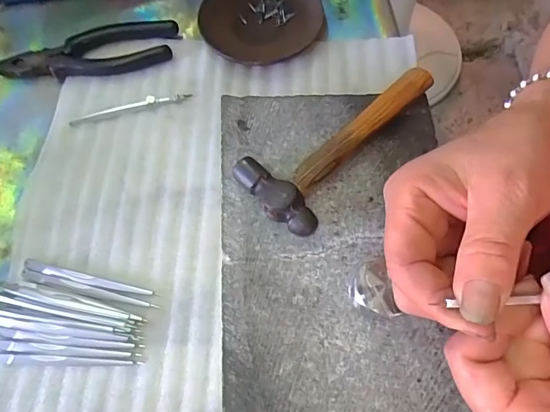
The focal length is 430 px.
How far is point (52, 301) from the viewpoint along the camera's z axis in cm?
31.3

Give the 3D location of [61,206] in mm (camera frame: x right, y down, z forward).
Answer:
(-173, 0, 351)

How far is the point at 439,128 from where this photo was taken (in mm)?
1023

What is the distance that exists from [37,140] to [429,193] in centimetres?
34.0

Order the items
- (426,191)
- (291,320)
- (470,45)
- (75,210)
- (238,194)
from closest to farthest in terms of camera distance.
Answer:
(426,191) < (291,320) < (238,194) < (75,210) < (470,45)

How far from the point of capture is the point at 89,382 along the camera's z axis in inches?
11.64

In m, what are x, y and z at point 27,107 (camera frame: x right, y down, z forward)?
(-0.227, -0.090, 0.395)

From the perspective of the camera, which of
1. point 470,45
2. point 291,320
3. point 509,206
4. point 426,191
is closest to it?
point 509,206

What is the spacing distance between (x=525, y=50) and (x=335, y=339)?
3.629ft

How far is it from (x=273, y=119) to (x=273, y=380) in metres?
0.17

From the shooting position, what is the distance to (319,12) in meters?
0.42

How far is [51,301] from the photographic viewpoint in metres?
0.31

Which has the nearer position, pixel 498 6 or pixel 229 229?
pixel 229 229

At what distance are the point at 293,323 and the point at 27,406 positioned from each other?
0.19 meters

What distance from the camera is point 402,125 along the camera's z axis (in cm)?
30.8

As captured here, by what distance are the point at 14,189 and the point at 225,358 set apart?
24.4cm

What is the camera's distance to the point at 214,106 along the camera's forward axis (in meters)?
0.38

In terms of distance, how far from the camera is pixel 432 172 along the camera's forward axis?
0.639 feet

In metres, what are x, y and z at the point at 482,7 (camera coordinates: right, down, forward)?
(0.550, -0.526, 1.146)

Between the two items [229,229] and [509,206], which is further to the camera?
[229,229]

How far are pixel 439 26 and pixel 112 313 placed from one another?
3.641 feet

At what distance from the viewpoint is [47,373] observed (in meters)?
0.30

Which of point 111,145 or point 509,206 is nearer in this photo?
point 509,206
